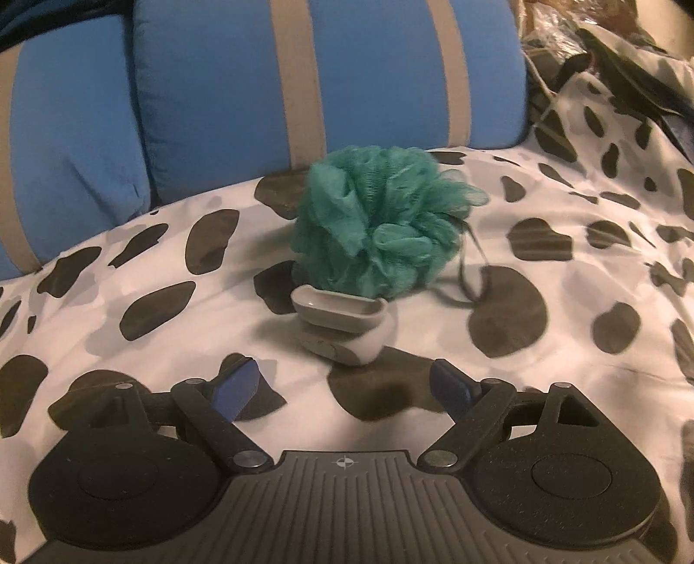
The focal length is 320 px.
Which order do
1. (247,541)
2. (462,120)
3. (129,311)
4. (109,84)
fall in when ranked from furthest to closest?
1. (462,120)
2. (109,84)
3. (129,311)
4. (247,541)

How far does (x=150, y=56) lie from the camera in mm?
239

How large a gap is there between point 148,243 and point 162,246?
0.03 metres

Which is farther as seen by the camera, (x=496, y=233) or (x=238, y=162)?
(x=238, y=162)

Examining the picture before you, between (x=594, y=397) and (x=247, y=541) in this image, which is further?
(x=594, y=397)

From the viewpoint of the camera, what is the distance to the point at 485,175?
323 mm

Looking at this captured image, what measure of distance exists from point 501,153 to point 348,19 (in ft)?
0.98

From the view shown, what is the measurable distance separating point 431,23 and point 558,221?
30.9 centimetres

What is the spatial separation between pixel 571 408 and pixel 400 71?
40.0 centimetres

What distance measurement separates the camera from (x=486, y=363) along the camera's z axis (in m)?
0.18

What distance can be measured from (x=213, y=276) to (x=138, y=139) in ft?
0.71

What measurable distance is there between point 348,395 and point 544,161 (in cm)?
47.9

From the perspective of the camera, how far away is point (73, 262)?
264mm

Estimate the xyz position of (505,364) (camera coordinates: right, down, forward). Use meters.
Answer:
(0.097, 0.045, 0.173)

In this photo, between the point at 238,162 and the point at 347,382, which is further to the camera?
the point at 238,162

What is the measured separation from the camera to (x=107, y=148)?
261 millimetres

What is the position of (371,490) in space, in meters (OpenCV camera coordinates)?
(0.005, 0.038, 0.052)

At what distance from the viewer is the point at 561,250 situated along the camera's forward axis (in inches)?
9.56

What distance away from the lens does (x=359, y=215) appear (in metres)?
0.18

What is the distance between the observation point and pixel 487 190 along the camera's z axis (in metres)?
0.31

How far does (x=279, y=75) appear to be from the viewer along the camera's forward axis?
0.29 m

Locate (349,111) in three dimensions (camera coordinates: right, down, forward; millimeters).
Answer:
(6, -209, 337)

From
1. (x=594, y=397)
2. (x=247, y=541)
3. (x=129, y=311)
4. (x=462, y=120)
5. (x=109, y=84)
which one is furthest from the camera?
(x=462, y=120)
